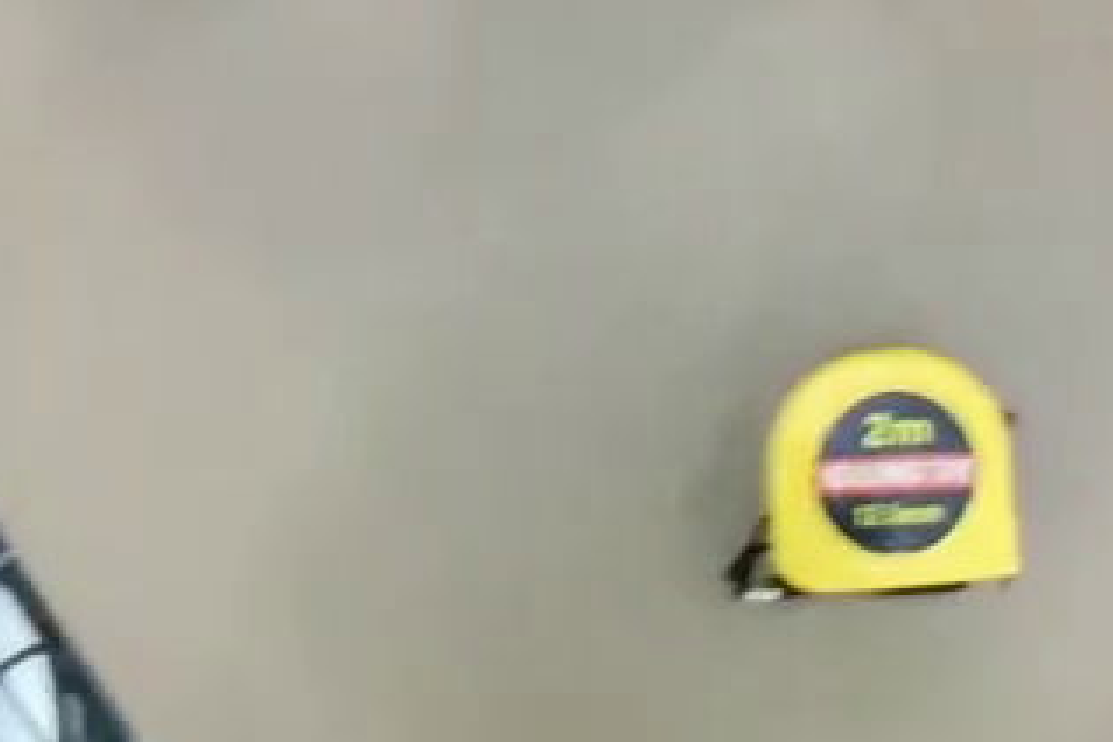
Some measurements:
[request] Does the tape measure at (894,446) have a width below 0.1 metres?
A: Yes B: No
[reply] A
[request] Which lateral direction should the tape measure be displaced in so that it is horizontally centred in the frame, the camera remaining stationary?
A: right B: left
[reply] B
